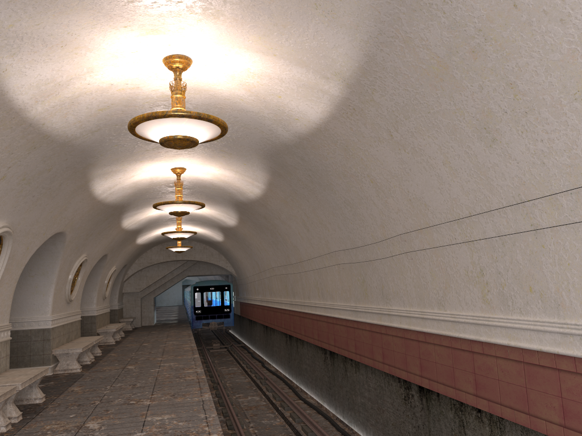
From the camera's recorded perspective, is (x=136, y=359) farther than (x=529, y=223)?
Yes

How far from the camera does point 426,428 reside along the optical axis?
20.8 ft

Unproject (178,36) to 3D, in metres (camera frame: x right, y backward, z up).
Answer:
(-1.07, -4.79, 1.73)

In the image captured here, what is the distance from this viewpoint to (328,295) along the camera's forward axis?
1000 cm

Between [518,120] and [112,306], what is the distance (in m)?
21.4

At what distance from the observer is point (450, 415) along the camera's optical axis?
577 cm

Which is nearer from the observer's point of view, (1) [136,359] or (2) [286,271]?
(1) [136,359]

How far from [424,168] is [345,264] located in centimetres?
378

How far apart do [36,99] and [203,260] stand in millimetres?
19231

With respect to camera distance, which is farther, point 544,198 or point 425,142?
point 425,142

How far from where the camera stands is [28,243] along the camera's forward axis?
8166 mm

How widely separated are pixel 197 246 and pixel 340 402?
1541 centimetres

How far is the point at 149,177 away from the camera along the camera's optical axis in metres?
10.2

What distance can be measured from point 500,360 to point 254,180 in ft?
19.8

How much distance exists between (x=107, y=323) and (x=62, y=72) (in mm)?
15968

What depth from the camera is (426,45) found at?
12.6 feet

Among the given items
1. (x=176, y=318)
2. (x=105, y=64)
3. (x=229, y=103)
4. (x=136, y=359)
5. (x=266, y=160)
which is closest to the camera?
(x=105, y=64)

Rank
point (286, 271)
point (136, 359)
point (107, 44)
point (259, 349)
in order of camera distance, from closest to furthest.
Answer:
point (107, 44)
point (136, 359)
point (286, 271)
point (259, 349)

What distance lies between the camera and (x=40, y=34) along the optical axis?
414cm

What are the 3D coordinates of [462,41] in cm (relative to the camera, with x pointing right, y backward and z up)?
(122, -358, 125)

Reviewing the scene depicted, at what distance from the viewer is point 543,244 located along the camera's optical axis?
398 centimetres

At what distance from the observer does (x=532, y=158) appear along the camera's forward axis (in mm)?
3768

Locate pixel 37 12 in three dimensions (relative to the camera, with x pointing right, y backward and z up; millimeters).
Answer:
(-1941, -3864, 1575)
